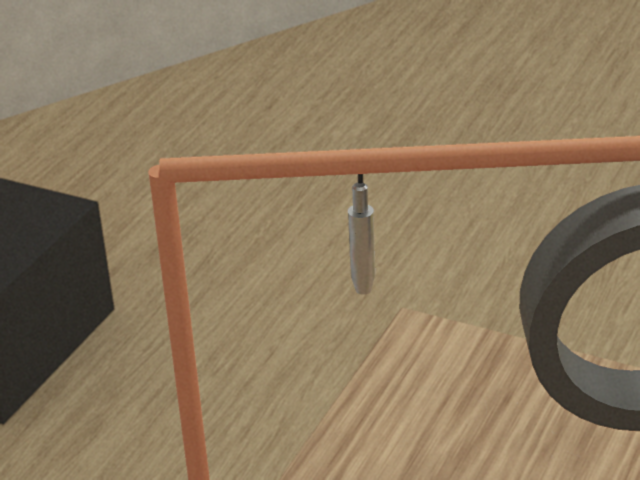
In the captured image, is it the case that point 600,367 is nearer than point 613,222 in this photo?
No

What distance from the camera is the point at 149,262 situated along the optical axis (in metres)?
2.699

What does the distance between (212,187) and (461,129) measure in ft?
1.731

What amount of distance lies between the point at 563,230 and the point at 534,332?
3.8 centimetres

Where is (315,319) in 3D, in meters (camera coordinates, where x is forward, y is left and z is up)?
(2.539, 0.008, -0.134)

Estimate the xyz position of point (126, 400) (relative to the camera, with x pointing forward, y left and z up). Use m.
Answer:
(2.386, 0.308, -0.255)

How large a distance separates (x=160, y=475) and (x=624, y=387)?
173.0cm

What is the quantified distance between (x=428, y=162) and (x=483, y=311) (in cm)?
203.3

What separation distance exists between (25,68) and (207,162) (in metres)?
2.690

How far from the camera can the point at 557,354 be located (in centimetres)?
54.5

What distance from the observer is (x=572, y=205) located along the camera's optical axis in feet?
9.155

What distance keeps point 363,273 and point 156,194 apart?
0.081m

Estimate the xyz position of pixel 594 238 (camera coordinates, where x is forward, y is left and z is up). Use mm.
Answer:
(521, -95, 1)

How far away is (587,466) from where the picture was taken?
35.09 inches

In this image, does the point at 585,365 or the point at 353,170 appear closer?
the point at 353,170

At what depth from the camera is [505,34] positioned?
3375 millimetres

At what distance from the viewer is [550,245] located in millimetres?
539

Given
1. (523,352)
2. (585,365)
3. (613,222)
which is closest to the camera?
(613,222)

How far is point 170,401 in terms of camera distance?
2379 mm

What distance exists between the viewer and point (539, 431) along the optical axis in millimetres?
918

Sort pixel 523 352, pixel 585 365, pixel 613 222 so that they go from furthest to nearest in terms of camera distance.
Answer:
1. pixel 523 352
2. pixel 585 365
3. pixel 613 222

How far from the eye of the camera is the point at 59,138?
3080 millimetres
